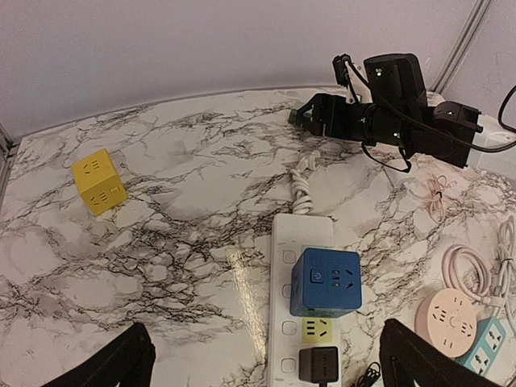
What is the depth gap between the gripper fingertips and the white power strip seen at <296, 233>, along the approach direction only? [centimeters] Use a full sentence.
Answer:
The gripper's remaining advance to be level with the white power strip seen at <296, 233> is 22.4 centimeters.
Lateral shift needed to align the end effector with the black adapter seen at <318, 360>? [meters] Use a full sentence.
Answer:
The left/right gap between the gripper fingers and the black adapter seen at <318, 360> measures 0.048 meters right.
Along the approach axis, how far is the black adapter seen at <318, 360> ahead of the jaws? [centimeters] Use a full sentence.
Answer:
Projected onto the approach axis, the distance from the fingertips to the black adapter seen at <318, 360> comes to 7.1 centimeters.
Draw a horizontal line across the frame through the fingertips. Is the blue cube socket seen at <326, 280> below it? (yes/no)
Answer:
No.
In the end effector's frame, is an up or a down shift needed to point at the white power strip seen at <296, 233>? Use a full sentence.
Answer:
For pointing at the white power strip seen at <296, 233>, the required vertical shift in the tool frame is down.
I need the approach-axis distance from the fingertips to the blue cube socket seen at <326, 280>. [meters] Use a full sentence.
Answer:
Along the gripper's pointing direction, the blue cube socket seen at <326, 280> lies ahead of the fingertips by 0.128 meters.
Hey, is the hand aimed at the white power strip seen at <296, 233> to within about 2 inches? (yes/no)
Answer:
No
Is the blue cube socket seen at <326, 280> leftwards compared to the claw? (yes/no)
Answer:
No
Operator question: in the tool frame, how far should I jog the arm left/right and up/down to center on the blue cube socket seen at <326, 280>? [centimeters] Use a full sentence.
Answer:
To center the blue cube socket seen at <326, 280> on the tool axis, the gripper moves 5.9 centimeters right and 8.4 centimeters down.
